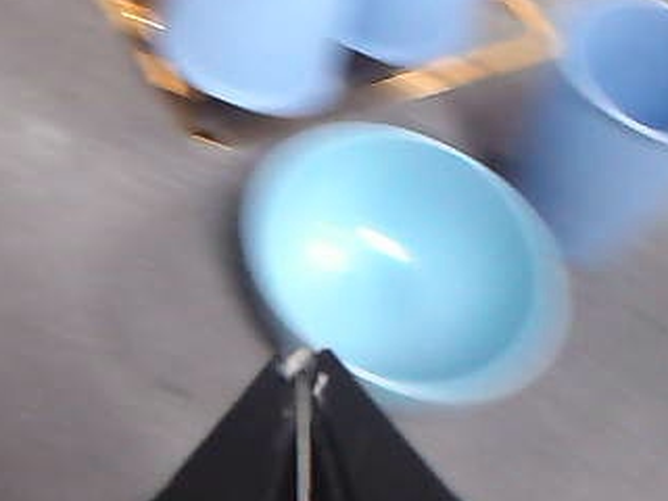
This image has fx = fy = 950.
Seen from the camera, the bowl @ column 403, row 259 lies at a depth of 419 mm.
Measured point to point, the bowl @ column 403, row 259 and the surface at column 335, row 120 are 95 mm apart.
The surface at column 213, row 176 lies at roughly 442 mm from the camera.
